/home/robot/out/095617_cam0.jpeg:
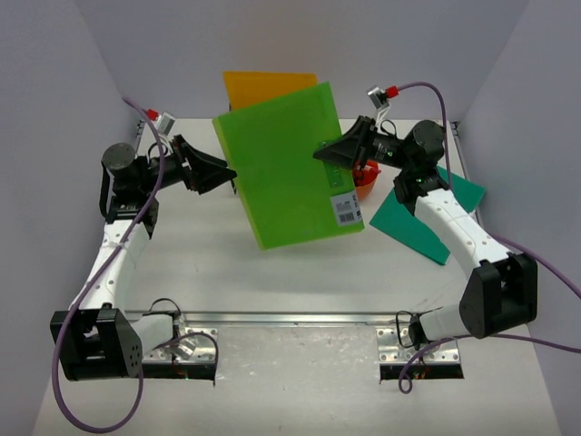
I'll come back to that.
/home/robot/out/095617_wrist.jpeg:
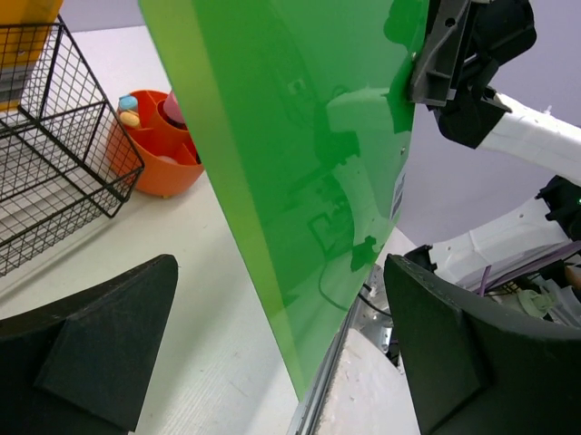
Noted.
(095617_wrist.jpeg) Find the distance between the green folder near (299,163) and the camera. 14.3 centimetres.
